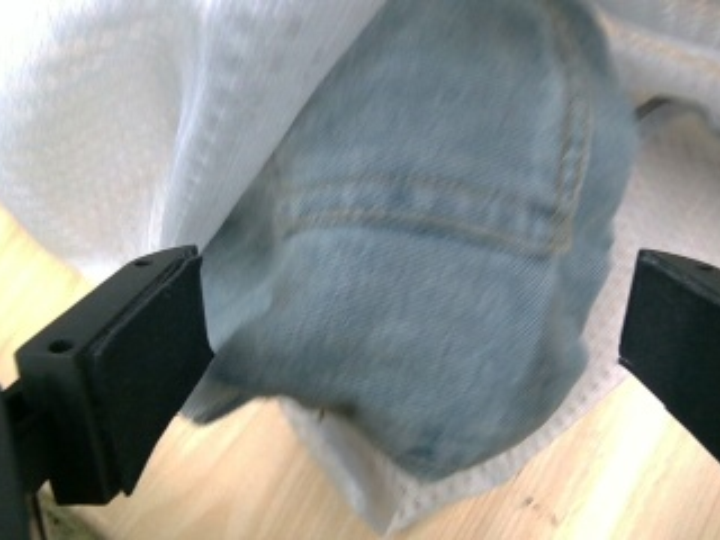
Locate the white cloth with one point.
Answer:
[73, 111]

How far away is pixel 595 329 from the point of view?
0.660ft

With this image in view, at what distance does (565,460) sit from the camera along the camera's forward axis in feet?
0.622

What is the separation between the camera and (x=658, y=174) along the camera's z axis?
0.713 feet

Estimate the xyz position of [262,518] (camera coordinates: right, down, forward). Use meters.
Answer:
(-0.039, 0.100, 0.198)

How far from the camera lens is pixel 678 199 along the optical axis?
0.699ft

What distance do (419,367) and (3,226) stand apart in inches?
10.14

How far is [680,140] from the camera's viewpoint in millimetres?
221

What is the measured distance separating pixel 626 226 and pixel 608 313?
0.136 ft

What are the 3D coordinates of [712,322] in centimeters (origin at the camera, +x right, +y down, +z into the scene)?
(5.3, 0.8, 7.1)

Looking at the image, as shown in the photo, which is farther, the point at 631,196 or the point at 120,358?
the point at 631,196

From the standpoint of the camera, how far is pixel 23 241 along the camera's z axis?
25.1 cm

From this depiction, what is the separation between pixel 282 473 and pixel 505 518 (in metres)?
0.090

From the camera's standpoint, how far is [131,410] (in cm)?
7.1

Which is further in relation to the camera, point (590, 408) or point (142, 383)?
point (590, 408)

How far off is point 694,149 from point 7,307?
1.094 ft

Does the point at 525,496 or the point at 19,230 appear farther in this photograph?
the point at 19,230

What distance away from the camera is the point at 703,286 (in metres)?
0.074
